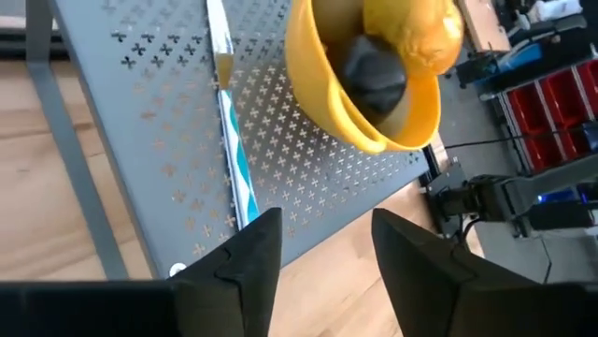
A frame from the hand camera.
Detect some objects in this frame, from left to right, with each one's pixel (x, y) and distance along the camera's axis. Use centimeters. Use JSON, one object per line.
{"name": "yellow bowl", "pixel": [317, 89], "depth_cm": 17.0}
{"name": "black round object", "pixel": [372, 74], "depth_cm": 17.3}
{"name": "yellow fruit", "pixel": [427, 35], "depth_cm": 18.5}
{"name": "red plastic bin", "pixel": [525, 101], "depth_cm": 367.7}
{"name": "red plastic bin", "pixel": [566, 107], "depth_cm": 342.2}

